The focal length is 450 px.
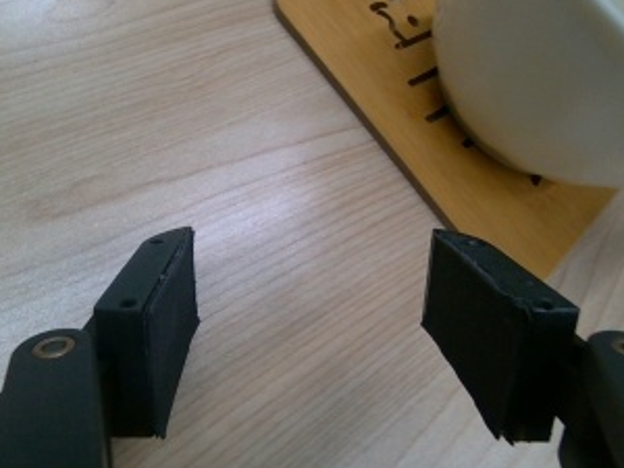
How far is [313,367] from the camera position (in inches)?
4.66

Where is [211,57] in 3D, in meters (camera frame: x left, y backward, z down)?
(0.033, -0.143, -0.057)

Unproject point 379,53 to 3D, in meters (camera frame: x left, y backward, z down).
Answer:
(-0.025, -0.172, -0.068)

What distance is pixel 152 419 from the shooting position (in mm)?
68

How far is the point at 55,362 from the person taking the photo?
60mm

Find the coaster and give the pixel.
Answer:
[414, 132]

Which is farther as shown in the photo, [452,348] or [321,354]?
[321,354]

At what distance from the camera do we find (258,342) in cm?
11.5

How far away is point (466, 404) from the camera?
0.133 m

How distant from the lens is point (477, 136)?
0.533 feet

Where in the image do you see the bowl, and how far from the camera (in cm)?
(581,71), 11.7 cm

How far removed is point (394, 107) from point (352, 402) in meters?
0.101

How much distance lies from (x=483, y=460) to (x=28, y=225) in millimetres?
135

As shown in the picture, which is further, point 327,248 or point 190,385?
point 327,248

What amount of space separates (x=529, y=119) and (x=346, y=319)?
7.9 centimetres

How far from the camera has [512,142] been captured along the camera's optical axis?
15.0 cm

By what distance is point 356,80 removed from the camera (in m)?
0.162

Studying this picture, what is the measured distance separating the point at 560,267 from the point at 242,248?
0.393 feet
